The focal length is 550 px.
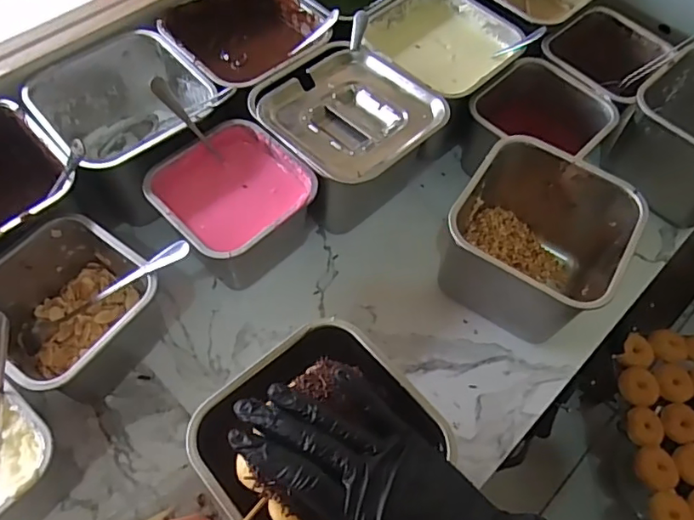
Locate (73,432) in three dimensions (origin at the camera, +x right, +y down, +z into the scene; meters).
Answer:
(-0.222, 0.140, 0.447)

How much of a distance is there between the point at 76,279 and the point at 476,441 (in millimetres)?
375

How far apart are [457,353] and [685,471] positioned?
2.423ft

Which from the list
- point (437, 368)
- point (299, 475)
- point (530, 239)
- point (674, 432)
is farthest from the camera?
point (674, 432)

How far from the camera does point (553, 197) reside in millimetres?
510

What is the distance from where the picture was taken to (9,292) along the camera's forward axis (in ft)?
1.443

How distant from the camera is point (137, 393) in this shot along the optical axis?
466mm

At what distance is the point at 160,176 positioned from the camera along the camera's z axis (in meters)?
0.465

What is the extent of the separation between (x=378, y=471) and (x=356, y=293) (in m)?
0.248

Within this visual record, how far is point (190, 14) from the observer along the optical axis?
0.552 meters

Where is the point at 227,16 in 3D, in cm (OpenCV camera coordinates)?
(-12.4, -25.2, 56.9)

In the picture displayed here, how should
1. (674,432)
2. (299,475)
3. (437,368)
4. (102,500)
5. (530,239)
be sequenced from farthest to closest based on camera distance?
(674,432) → (530,239) → (437,368) → (102,500) → (299,475)

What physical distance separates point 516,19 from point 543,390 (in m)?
0.367

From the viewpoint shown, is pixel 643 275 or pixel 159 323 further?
pixel 643 275

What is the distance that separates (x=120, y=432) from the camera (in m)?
0.449

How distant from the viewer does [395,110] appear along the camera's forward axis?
1.630ft

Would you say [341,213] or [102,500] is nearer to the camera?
[102,500]

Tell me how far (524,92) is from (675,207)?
193 mm

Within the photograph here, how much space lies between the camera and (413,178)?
59.2 cm

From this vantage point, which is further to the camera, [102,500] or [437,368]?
[437,368]

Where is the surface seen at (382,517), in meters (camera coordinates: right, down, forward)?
(0.018, 0.130, 0.278)

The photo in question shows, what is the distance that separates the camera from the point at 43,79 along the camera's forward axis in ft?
1.611

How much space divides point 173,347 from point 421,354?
22.2 cm
